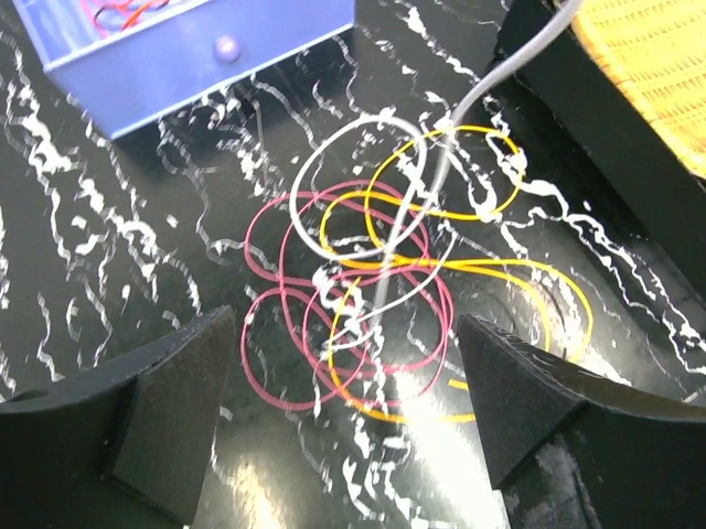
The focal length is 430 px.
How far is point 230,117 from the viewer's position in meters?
0.343

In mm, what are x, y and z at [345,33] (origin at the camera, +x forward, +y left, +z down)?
(368, 8, -203)

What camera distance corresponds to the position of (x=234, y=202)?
1.051 ft

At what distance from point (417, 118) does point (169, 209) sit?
204 mm

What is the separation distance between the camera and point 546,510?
0.280 ft

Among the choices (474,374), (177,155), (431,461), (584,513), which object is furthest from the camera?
(177,155)

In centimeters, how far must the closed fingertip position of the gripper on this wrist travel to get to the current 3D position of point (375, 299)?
15.0

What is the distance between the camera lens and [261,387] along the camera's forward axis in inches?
11.06

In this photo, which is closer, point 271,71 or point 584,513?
point 584,513

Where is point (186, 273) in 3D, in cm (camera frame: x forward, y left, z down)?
(30.4, 11.9, 0.4)

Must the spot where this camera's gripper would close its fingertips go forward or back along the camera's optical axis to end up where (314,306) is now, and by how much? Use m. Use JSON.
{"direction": "forward", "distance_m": 0.146}

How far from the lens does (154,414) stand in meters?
0.091

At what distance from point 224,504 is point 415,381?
0.140m

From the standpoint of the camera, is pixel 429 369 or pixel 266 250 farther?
pixel 266 250

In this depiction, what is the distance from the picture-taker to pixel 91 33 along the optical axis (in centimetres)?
36.1

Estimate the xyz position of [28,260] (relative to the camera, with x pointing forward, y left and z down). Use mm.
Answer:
(306, 235, -6)

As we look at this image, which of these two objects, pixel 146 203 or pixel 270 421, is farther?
pixel 146 203

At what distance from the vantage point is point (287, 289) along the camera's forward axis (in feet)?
0.983

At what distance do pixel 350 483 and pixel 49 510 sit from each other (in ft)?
0.743

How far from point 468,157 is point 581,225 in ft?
0.322

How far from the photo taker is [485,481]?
0.265 meters

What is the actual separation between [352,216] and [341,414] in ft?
0.455

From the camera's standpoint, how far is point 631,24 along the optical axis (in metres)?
0.313

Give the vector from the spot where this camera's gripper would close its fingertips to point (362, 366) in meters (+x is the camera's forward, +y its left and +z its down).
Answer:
(0.136, -0.007, 0.046)

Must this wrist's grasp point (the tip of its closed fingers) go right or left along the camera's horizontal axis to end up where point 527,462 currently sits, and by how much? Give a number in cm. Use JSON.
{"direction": "right", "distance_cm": 4.0}

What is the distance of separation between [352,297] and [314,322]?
0.102 feet

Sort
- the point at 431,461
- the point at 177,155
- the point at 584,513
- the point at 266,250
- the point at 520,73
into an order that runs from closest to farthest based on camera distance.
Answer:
the point at 584,513
the point at 431,461
the point at 266,250
the point at 177,155
the point at 520,73
